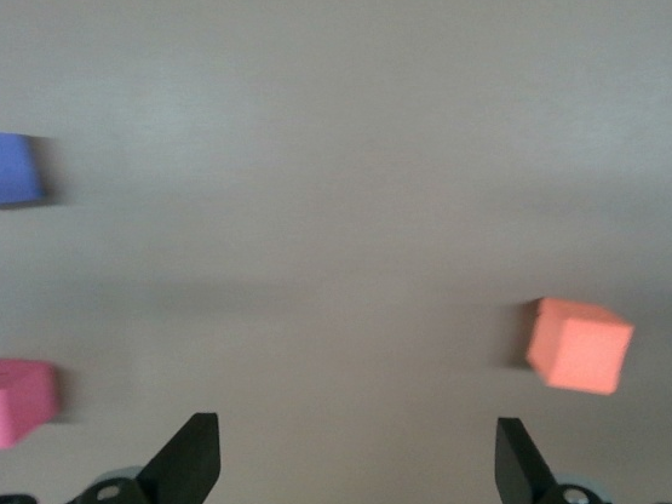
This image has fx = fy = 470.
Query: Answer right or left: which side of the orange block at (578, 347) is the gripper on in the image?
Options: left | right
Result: left
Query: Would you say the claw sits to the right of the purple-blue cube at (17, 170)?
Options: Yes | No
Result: Yes
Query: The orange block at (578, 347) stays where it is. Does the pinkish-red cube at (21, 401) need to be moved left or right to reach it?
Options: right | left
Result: right
